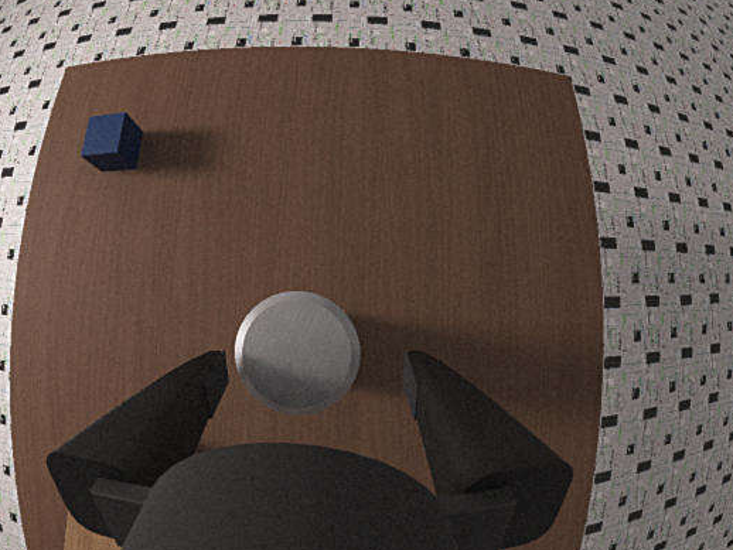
**Question:** camera to the spot at [609, 190] distance pls
I need it in centimetres.
**Answer:** 110.8cm.

**Question:** Between the cube @ [112, 142] and the can @ [297, 352], what's the distance? I need it in centimetres.
**Answer:** 24.1cm.

**Question:** Is the can @ [297, 352] or is the spot at [511, 200] the farther one from the camera?
**Answer:** The spot at [511, 200].

**Question:** How far into the scene is the cube @ [112, 142], counting from the camera? I need it in centimetres.
**Answer:** 26.6cm.

**Question:** Please tell me the depth of the spot at [68, 103] as seen from the camera. I need it in centimetres.
**Answer:** 30.4cm.

